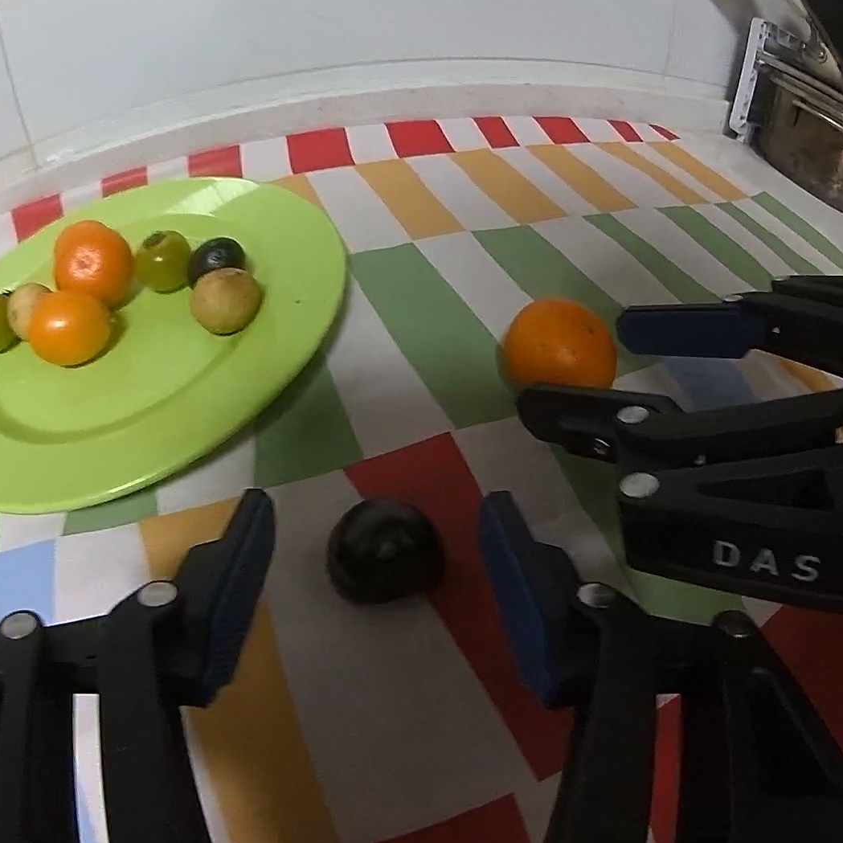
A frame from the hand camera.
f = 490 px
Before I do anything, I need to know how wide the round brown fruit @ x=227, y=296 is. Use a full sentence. To fit around the round brown fruit @ x=227, y=296, the fingers should spread 2.7 cm.
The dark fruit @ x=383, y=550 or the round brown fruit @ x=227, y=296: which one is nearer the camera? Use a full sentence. Of the dark fruit @ x=383, y=550 and the round brown fruit @ x=227, y=296, the one in front from the camera's view is the dark fruit.
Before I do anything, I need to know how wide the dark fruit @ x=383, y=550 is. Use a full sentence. The dark fruit @ x=383, y=550 measures 2.8 cm across.
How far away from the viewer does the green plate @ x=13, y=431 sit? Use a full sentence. The green plate @ x=13, y=431 has a depth from the camera of 15.6 cm.
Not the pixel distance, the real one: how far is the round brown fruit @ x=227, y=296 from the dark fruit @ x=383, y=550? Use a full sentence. The actual distance between the round brown fruit @ x=227, y=296 and the dark fruit @ x=383, y=550 is close to 11.3 cm.
